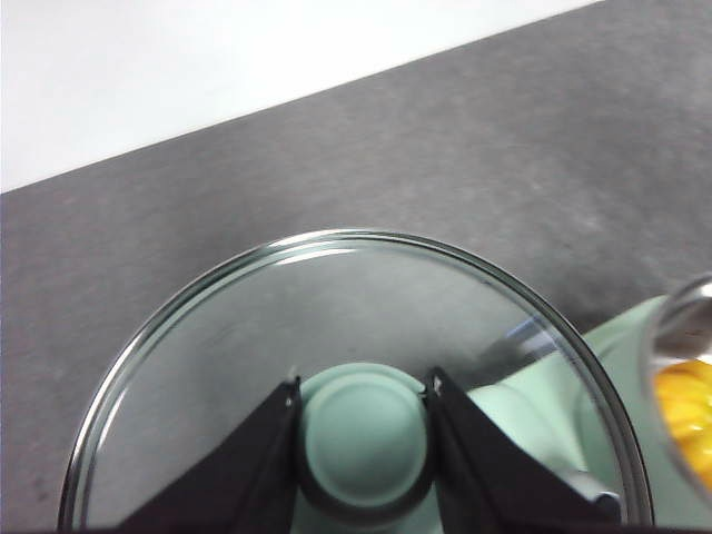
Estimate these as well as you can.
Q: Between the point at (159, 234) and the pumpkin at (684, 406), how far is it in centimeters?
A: About 41.3 centimeters.
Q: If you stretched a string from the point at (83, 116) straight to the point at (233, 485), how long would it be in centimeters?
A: About 46.2 centimeters.
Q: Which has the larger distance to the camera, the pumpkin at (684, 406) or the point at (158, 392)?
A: The pumpkin at (684, 406).
